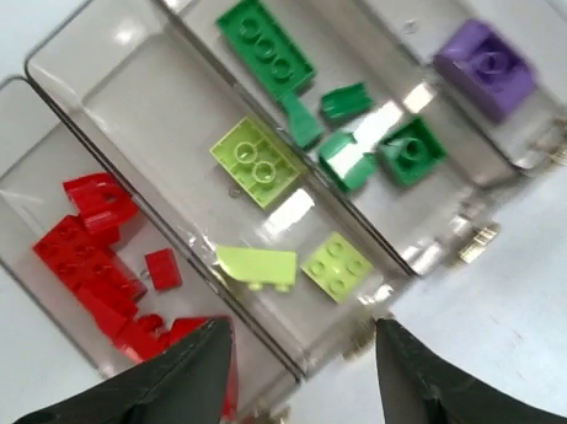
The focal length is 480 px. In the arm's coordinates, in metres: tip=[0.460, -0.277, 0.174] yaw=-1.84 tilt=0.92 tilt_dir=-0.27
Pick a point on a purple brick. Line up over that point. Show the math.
Purple brick: at (477, 60)
Spot straight below the gripper: (310, 309)
Gap right in the picture ≈ 0.104 m
Gap up in the picture ≈ 0.154 m
Picture right, in the arm's axes = (cos(yaw), sin(yaw)) = (cos(-1.84), sin(-1.84)) = (-0.266, -0.964)
Picture up, in the arm's axes = (-sin(yaw), cos(yaw)) = (0.964, -0.266)
Move = gap right × picture right + gap up × picture up = 0.104 × (-0.266, -0.964) + 0.154 × (0.964, -0.266) = (0.121, -0.141) m
Target = tip + move = (0.460, -0.277) + (0.121, -0.141) = (0.581, -0.418) m
Distance to move = √(0.121² + (-0.141)²) = 0.186 m
Lined up before moving (within 0.02 m)? 0.186 ≥ 0.02, so no
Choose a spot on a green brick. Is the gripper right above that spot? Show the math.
Green brick: at (250, 27)
Spot straight below the gripper: (310, 309)
Gap right in the picture ≈ -0.038 m
Gap up in the picture ≈ 0.178 m
Picture right, in the arm's axes = (cos(yaw), sin(yaw)) = (cos(-1.84), sin(-1.84)) = (-0.266, -0.964)
Picture up, in the arm's axes = (-sin(yaw), cos(yaw)) = (0.964, -0.266)
Move = gap right × picture right + gap up × picture up = -0.038 × (-0.266, -0.964) + 0.178 × (0.964, -0.266) = (0.182, -0.011) m
Target = tip + move = (0.460, -0.277) + (0.182, -0.011) = (0.642, -0.288) m
Distance to move = √(0.182² + (-0.011)²) = 0.182 m
Lined up (within 0.02 m)? 0.182 ≥ 0.02, so no
